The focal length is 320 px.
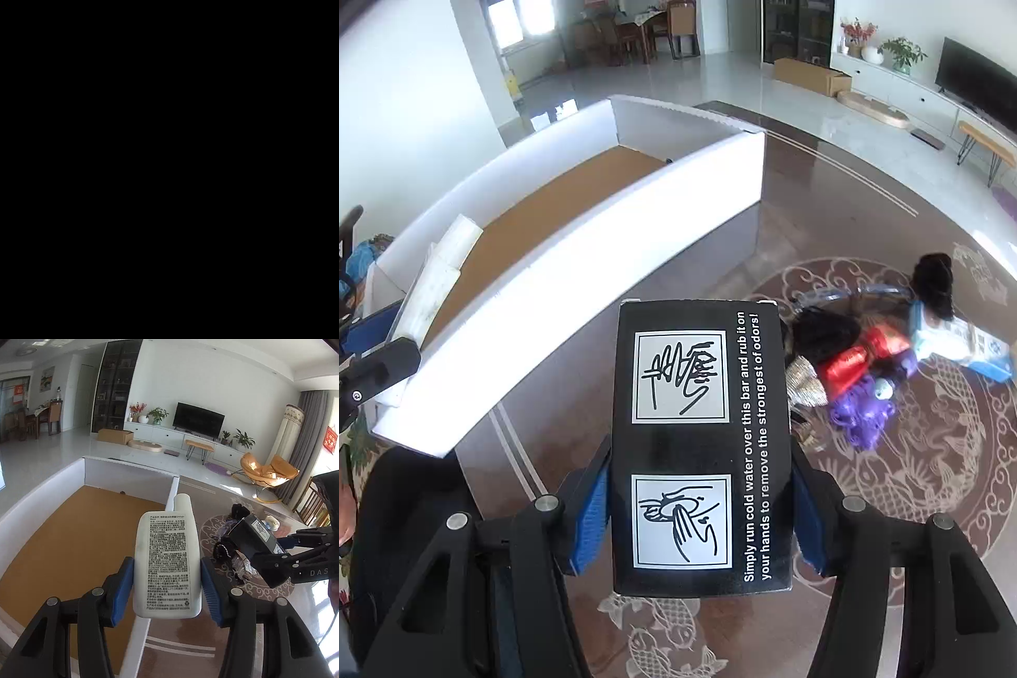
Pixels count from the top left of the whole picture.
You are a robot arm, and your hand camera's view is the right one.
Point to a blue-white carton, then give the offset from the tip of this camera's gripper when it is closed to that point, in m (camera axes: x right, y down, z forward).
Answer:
(962, 344), offset (0.269, -0.044, 0.096)

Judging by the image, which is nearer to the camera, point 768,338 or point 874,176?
point 768,338

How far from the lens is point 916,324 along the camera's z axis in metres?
0.241

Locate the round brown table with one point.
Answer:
[952,495]

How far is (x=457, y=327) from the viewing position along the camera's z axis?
0.205 metres

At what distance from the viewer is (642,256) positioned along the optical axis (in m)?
0.306

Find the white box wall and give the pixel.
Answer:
(598, 244)

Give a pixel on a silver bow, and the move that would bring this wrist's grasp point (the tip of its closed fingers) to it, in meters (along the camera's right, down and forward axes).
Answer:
[805, 383], offset (0.081, -0.013, 0.087)

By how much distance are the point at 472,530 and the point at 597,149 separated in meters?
0.575

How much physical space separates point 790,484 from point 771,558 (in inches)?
1.00

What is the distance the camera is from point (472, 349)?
22.4cm

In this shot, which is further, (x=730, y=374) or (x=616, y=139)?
(x=616, y=139)

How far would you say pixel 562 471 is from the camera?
24.1 centimetres

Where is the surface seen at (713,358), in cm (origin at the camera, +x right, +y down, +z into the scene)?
(1.2, 0.7, 11.0)

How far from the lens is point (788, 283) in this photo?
0.305 m

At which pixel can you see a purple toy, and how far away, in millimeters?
(865, 413), 212 millimeters

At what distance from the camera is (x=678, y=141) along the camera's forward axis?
0.392 m

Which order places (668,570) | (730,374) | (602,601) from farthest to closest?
1. (602,601)
2. (730,374)
3. (668,570)

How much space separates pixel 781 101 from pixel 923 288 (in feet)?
7.819

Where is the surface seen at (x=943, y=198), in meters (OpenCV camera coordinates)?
(1.409, -0.795, 1.161)

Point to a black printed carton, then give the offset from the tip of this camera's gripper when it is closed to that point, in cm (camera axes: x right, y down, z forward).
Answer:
[700,454], offset (-0.2, -0.8, -3.0)

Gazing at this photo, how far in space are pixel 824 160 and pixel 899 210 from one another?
0.149m

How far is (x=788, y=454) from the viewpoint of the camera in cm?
9.6
